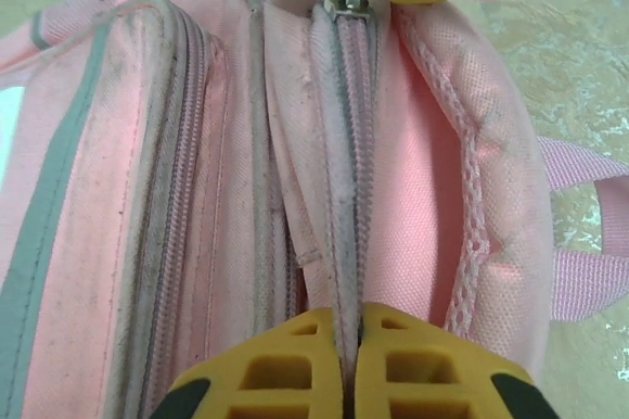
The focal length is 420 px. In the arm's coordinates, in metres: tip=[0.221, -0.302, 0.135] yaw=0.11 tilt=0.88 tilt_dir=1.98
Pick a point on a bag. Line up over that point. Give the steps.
Bag: at (163, 183)
Spot straight below the gripper: (431, 330)
Error right in the image ≈ -0.054 m
Error up in the image ≈ 0.037 m
Image right, in the arm's axes = (cos(yaw), sin(yaw)) = (cos(0.11), sin(0.11)) = (0.994, 0.110)
Image up, in the arm's axes = (-sin(yaw), cos(yaw)) = (-0.110, 0.994)
Move = error right * image right + error up * image up = -0.054 * (0.994, 0.110) + 0.037 * (-0.110, 0.994) = (-0.058, 0.031) m
Goal = tip + move = (0.221, -0.302) + (-0.058, 0.031) = (0.163, -0.271) m
Length of the move = sqrt((-0.058)^2 + 0.031^2) = 0.066 m
Lined up to begin with (within 0.02 m)? 0.066 >= 0.02, so no
